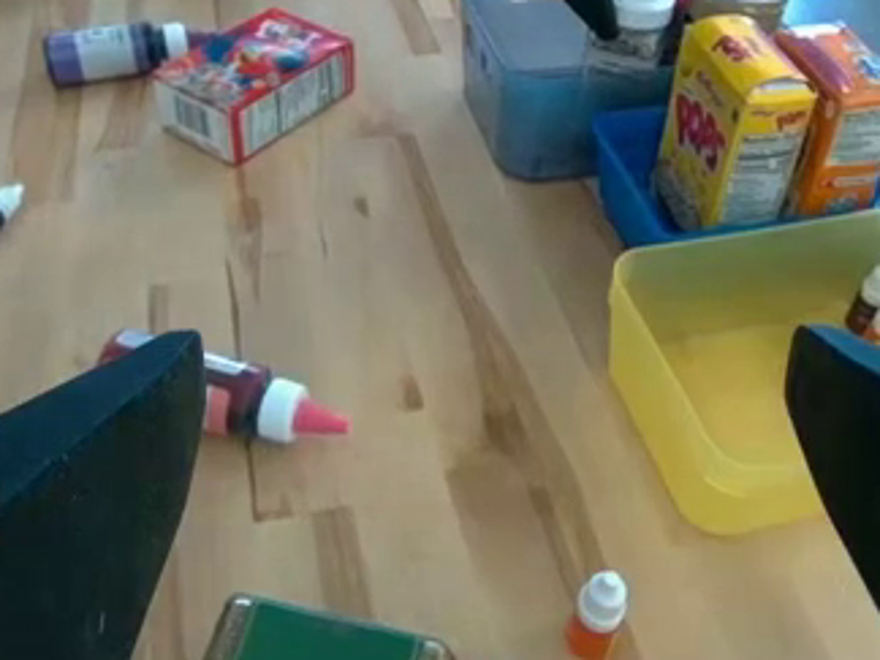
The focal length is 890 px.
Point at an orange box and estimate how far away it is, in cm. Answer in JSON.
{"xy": [859, 85], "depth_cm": 43.0}
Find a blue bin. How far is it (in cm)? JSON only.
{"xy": [631, 131], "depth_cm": 52.6}
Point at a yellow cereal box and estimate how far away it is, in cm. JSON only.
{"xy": [740, 96], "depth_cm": 42.8}
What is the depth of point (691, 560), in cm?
37.4
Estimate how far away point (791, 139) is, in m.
0.438
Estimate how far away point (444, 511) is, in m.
0.388
